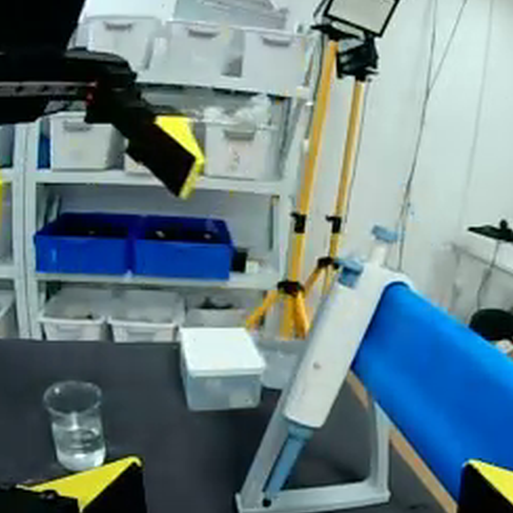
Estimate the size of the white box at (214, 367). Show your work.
Physical span ≈ 10.8 cm
Opposite edges: (181, 370), (263, 365)
Span in pixels = √((263 − 181)² + (370 − 365)²) = 82 px
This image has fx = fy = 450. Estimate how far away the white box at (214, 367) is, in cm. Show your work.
Distance from the camera = focal length × physical span / span in pixels = 450 × 10.8 / 82 = 59.3 cm
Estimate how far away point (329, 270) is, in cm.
216.0
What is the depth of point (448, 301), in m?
2.968
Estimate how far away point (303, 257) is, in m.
2.517
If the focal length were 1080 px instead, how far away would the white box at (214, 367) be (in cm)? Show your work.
Distance from the camera = focal length × physical span / span in pixels = 1080 × 10.8 / 82 = 142.2 cm
